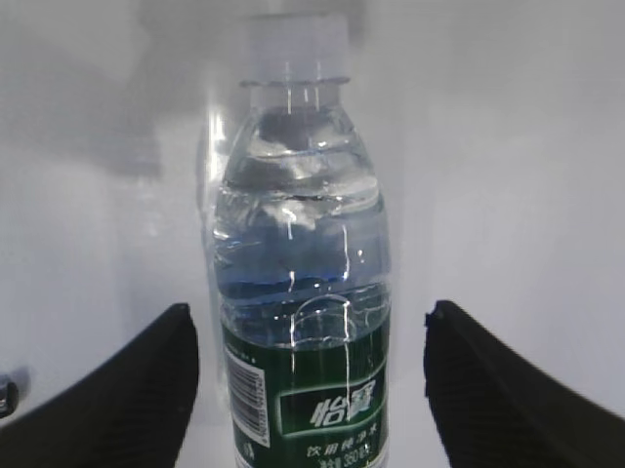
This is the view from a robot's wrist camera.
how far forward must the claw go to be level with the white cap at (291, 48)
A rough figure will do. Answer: around 4 cm
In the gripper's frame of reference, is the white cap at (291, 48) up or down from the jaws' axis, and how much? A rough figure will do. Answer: up by 6 cm
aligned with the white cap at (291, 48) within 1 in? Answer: no
